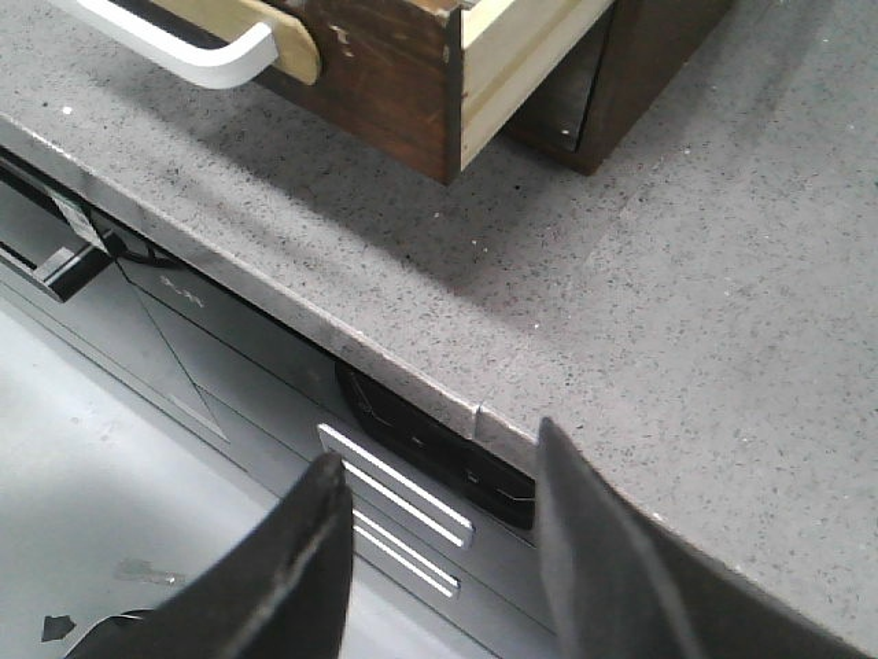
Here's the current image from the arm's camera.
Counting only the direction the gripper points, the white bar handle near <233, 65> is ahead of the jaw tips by 168mm.
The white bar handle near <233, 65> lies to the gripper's left.
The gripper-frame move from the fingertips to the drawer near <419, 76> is 10mm left, 65mm up and 152mm forward.
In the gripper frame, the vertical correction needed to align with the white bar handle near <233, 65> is 69mm up.
